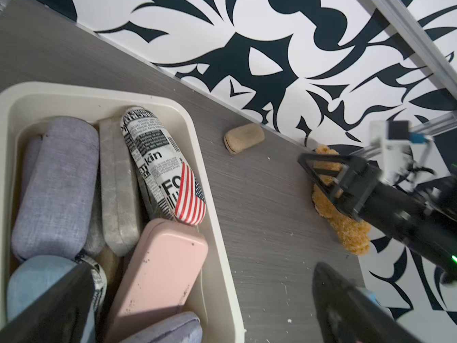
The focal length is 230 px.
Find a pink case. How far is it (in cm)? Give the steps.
Location: (164, 266)
Edge pixels: (123, 277), (184, 303)
Size in pixels = √((184 - 123)² + (303 - 277)²) = 66 px
Real size ≈ 7.2 cm
Distance from the camera = focal length · real size / size in pixels = 230 · 7.2 / 66 = 25.1 cm
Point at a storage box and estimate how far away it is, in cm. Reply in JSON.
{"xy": [30, 103], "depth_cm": 23.6}
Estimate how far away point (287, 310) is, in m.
0.52
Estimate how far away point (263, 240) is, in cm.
56.4
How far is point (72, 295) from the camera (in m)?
0.08
